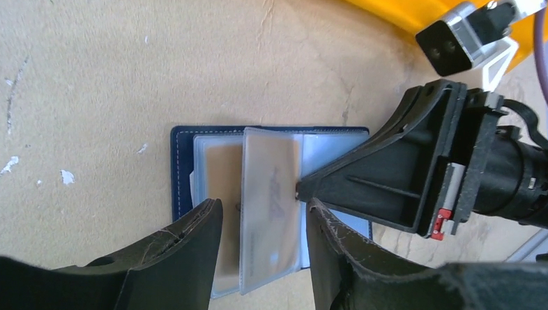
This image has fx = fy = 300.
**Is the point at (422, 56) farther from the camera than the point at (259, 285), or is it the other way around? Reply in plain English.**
In terms of distance to the camera, between the point at (422, 56) and the point at (259, 285) the larger belongs to the point at (422, 56).

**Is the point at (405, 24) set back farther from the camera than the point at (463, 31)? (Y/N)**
Y

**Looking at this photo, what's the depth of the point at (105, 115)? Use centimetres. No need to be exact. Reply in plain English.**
The distance between the camera and the point at (105, 115) comes out to 15 cm.

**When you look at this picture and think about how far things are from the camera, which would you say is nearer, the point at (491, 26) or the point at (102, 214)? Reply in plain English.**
Looking at the point at (491, 26) and the point at (102, 214), the camera sits closer to the point at (102, 214).

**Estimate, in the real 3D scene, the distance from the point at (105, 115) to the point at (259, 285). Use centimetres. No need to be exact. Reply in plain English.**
The real-world distance between the point at (105, 115) and the point at (259, 285) is approximately 13 cm.

